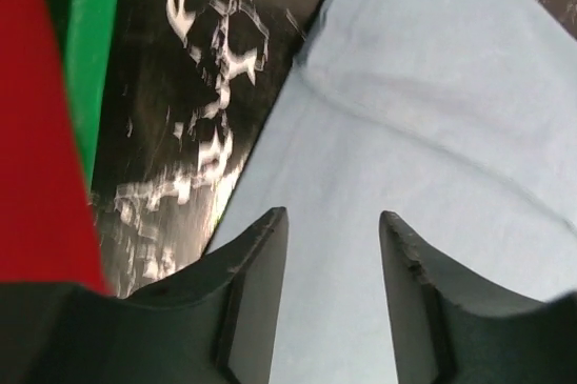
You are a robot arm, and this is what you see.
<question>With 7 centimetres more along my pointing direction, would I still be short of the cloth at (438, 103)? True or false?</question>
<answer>True.</answer>
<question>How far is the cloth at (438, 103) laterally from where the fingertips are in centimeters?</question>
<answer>I'd say 6.5 centimetres right.</answer>
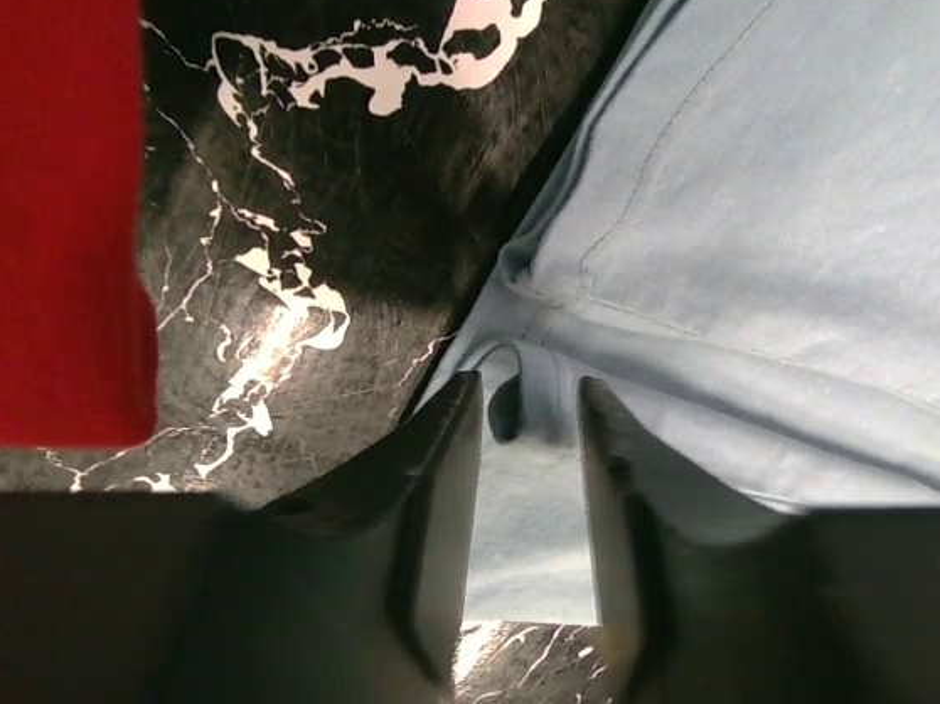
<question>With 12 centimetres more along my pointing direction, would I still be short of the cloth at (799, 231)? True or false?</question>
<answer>False.</answer>
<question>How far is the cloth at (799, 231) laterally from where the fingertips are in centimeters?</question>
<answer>I'd say 7.4 centimetres right.</answer>
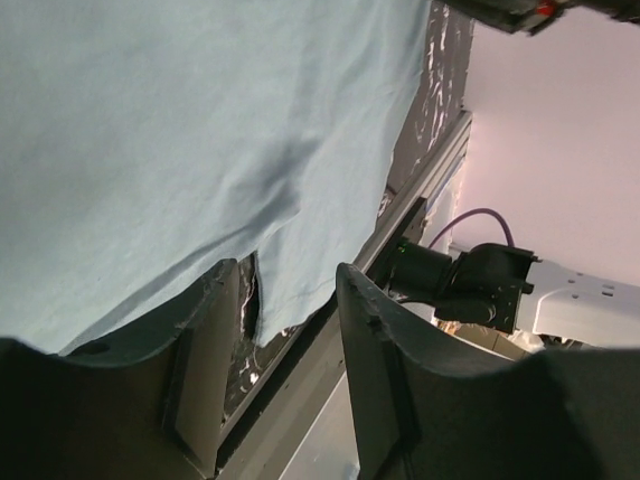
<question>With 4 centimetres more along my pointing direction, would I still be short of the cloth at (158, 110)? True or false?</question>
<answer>True.</answer>
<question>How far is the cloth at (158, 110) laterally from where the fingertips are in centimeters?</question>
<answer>I'd say 5.4 centimetres left.</answer>
